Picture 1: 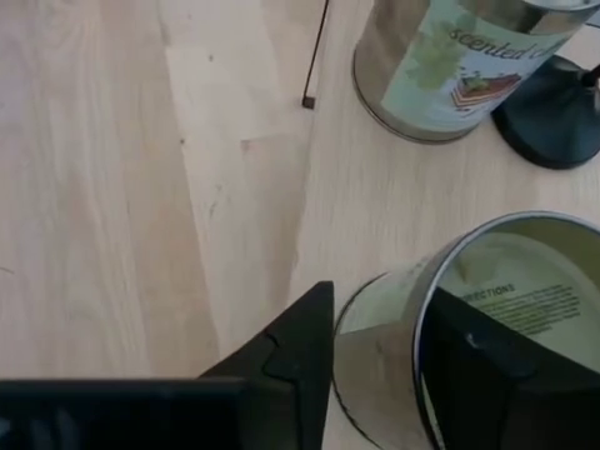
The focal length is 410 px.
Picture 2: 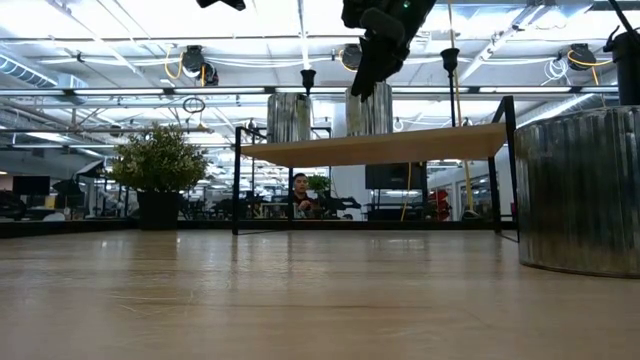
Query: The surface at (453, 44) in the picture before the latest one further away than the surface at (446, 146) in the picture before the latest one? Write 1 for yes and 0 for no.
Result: 0
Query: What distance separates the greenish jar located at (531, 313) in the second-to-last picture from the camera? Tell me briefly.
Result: 13.1 cm, roughly.
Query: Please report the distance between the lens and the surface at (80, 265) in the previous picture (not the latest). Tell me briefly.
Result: Around 30.7 cm.
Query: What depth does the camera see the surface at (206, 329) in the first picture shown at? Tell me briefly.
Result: That's 31.0 cm.
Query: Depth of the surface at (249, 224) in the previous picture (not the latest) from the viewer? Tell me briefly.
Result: Approximately 33.2 cm.
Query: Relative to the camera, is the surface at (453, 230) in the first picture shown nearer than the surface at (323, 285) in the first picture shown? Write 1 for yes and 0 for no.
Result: 0
